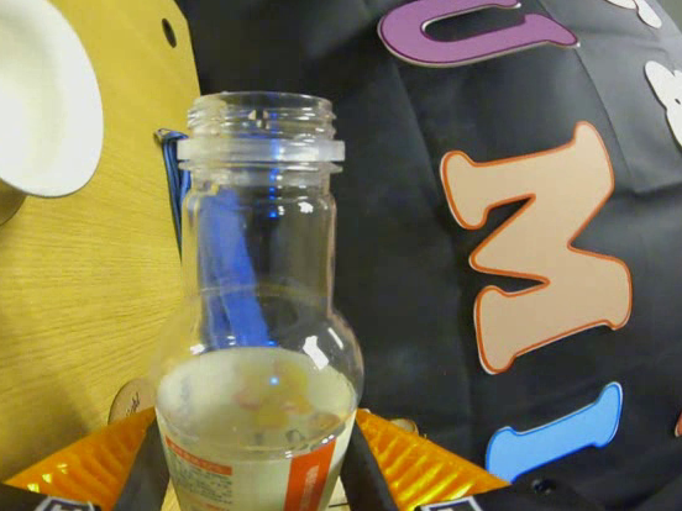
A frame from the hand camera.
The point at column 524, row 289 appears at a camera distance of 57.4 centimeters.
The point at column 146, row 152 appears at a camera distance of 34.0 centimeters.
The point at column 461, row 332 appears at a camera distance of 57.3 centimeters.
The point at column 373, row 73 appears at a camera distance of 58.3 centimeters.
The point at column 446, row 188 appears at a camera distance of 57.5 centimeters.
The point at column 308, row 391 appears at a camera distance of 9.0 centimeters.
